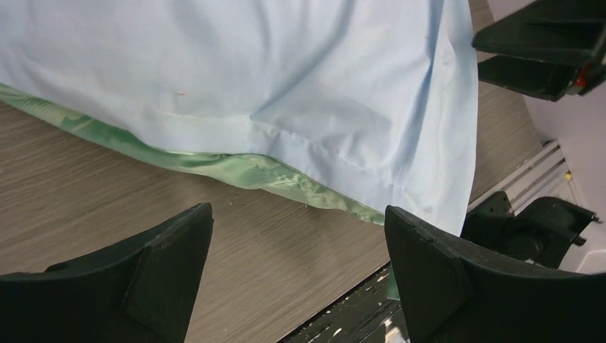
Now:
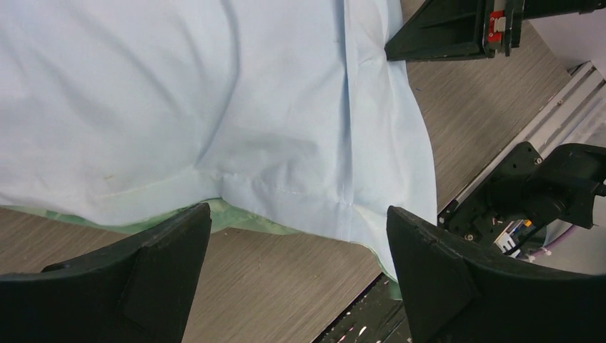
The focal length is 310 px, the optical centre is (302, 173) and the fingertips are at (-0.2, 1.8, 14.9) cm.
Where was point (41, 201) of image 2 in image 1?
[89, 100]
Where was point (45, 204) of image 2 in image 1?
[93, 104]
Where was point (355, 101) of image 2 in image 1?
[430, 96]
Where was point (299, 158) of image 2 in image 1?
[368, 133]
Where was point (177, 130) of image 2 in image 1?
[257, 71]
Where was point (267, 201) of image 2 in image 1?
[324, 165]
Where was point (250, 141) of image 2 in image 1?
[328, 101]
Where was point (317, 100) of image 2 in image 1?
[403, 82]
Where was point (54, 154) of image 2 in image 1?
[129, 52]
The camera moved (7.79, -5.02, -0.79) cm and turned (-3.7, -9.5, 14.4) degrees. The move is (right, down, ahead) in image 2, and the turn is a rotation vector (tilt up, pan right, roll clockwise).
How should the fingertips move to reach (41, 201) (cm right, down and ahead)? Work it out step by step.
Match in image 1: (89, 100)
Lens distortion: small
Corrected for the turn = (89, 100) rotated by (3.7, 9.5, -14.4) degrees = (143, 132)
Shift in x = 143 − 41 = 102 px
Pixels from centre = 143 − 302 = -159 px
Depth = (focal length × move right − pixels from centre × move ahead) ÷ shift = (310 × 7.79 − (-159) × (-0.79)) ÷ 102 = (2414.9 − 125.61) ÷ 102 = 2289.29 ÷ 102 = 22.4 cm
Right of the camera ≈ -19.2 cm
Down from the camera ≈ 2.1 cm
From the fingertips = (right, down, depth) − fingertips = (-19.2, 2.1, 22.4) − (-0.2, 1.8, 14.9) = (-19.0, 0.3, 7.5) cm
Would the fingertips close on that exact spot? no
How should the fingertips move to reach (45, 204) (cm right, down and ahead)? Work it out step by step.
Match in image 1: (93, 104)
Lens distortion: small
Corrected for the turn = (93, 104) rotated by (3.7, 9.5, -14.4) degrees = (147, 134)
Shift in x = 147 − 45 = 102 px
Pixels from centre = 147 − 302 = -155 px
Depth = (focal length × move right − pixels from centre × move ahead) ÷ shift = (310 × 7.79 − (-155) × (-0.79)) ÷ 102 = (2414.9 − 122.45) ÷ 102 = 2292.45 ÷ 102 = 22.5 cm
Right of the camera ≈ -19.0 cm
Down from the camera ≈ 2.2 cm
From the fingertips = (right, down, depth) − fingertips = (-19.0, 2.2, 22.5) − (-0.2, 1.8, 14.9) = (-18.8, 0.4, 7.6) cm
Would the fingertips close on that exact spot? no
